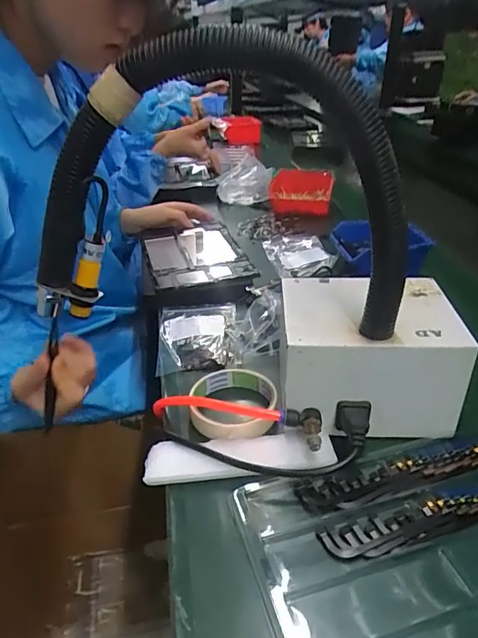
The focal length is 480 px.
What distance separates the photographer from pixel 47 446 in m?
0.750

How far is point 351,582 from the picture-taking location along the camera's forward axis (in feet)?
1.060

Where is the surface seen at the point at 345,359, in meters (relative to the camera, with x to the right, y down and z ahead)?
(0.089, 0.034, 0.398)

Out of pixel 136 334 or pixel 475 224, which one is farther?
pixel 475 224

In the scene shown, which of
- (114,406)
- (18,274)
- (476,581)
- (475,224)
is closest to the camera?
(476,581)

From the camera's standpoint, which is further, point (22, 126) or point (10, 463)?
point (10, 463)

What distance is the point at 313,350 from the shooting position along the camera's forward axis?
0.394 meters

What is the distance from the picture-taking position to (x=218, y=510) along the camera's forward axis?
0.375m

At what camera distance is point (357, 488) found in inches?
15.16

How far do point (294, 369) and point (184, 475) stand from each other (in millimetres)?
128

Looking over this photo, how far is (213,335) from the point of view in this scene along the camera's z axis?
58.4cm

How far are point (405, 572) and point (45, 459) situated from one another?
607 millimetres

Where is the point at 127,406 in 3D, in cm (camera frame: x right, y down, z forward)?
(-16.8, 13.2, 71.5)

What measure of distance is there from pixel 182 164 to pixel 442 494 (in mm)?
978

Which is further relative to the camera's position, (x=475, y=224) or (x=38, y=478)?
(x=475, y=224)

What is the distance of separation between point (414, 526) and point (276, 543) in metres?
0.105

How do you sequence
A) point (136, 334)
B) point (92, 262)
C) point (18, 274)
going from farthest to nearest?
point (136, 334), point (18, 274), point (92, 262)

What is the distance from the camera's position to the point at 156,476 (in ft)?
1.293

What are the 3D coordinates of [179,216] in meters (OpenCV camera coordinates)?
(-0.108, -0.188, 0.869)

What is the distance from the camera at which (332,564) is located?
13.13 inches

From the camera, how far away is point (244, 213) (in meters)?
1.007

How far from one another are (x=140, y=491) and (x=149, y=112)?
4.851 ft

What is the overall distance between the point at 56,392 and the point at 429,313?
35.0cm
